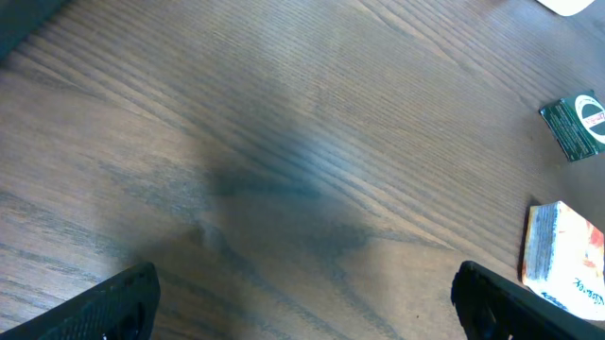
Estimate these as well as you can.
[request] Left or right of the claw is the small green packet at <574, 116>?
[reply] Right
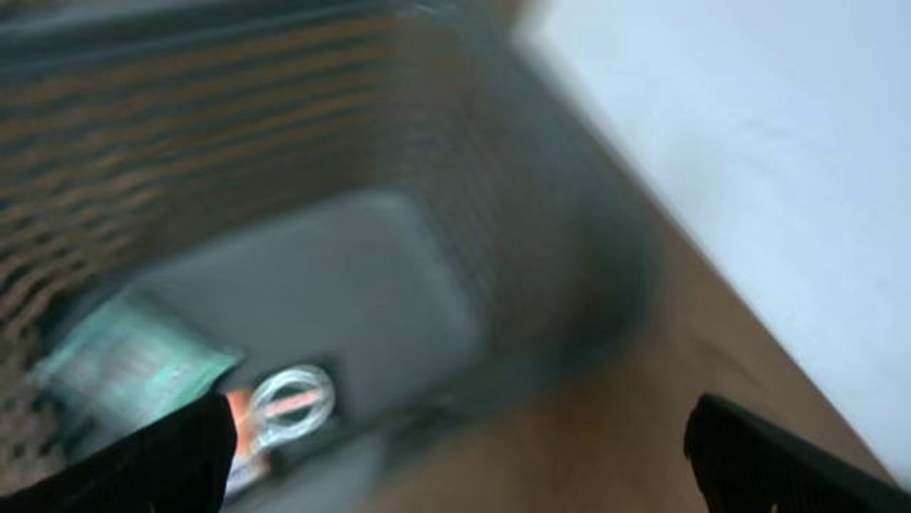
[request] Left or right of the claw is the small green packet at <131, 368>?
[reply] Left
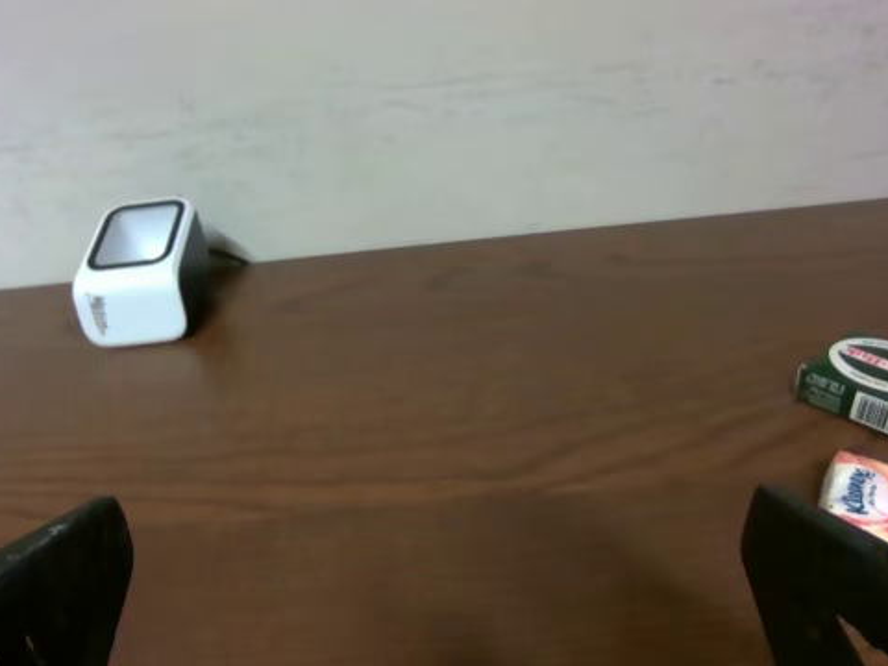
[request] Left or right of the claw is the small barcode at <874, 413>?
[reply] Right
